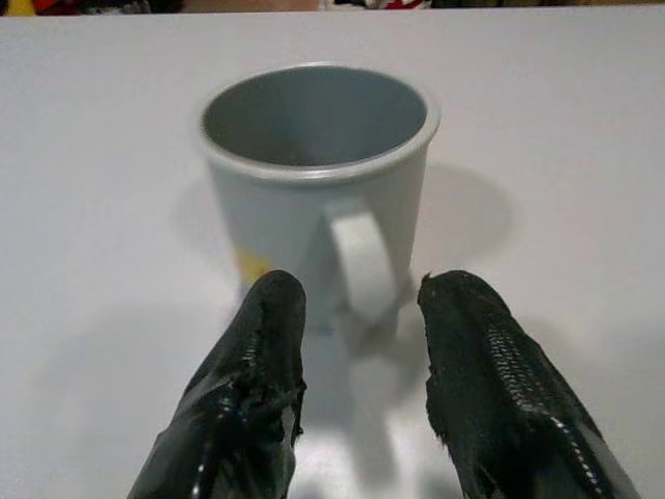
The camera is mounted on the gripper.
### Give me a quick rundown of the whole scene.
A pale grey mug stands upright on a light tabletop, with its handle facing the camera and a yellow mark on its side. Two black gripper fingers reach in from the bottom of the frame, on either side of the handle. Some blurry coloured items are visible past the far edge of the table.

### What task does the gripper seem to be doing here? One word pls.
Grasping

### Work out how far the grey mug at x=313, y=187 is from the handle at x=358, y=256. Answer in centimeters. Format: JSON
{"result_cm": 2.5}

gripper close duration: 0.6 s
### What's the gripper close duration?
The gripper close duration is 0.6 s.

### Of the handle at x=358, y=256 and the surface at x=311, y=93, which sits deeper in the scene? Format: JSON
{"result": "surface at x=311, y=93"}

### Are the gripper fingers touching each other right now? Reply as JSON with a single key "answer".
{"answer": "no"}

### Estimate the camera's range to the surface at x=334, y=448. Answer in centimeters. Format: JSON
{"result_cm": 14.4}

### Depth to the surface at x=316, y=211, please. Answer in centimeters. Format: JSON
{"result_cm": 12.4}

